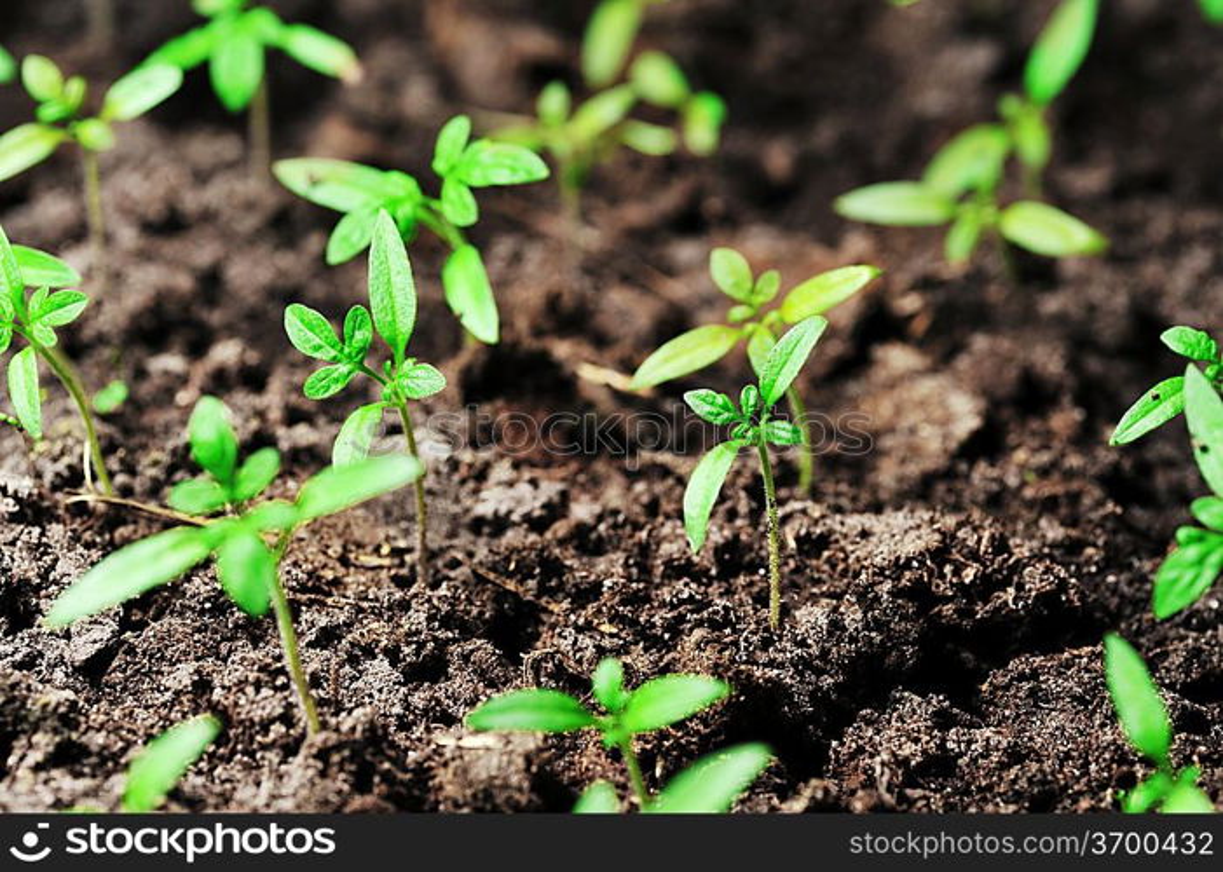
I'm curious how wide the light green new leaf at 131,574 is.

It measures about 0.007 metres.

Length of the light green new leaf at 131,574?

close to 0.026 metres

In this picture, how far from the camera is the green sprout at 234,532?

The green sprout at 234,532 sits about 0.268 metres away.

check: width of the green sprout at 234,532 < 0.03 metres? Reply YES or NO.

NO

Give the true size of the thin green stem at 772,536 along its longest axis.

Best guess, 0.033 metres.

